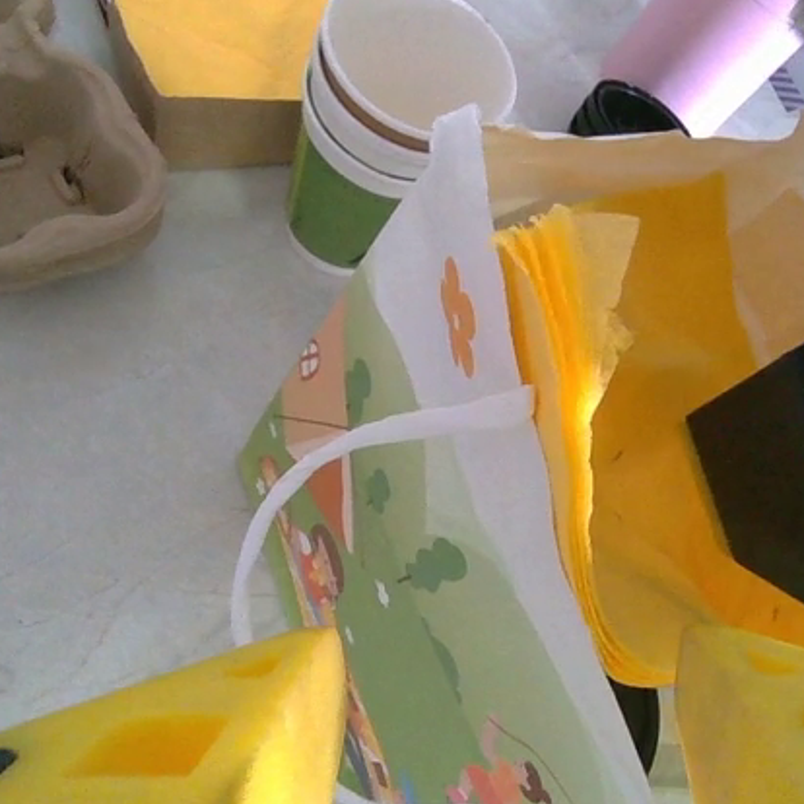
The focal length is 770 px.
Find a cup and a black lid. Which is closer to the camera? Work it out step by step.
Cup: at (404, 55), depth ≈ 32.2 cm
Black lid: at (616, 109), depth ≈ 53.5 cm
Compare the depths: 32.2 < 53.5
Closer to the camera: cup
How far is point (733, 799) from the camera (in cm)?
7.3
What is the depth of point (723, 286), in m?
0.242
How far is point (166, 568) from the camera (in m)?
0.336
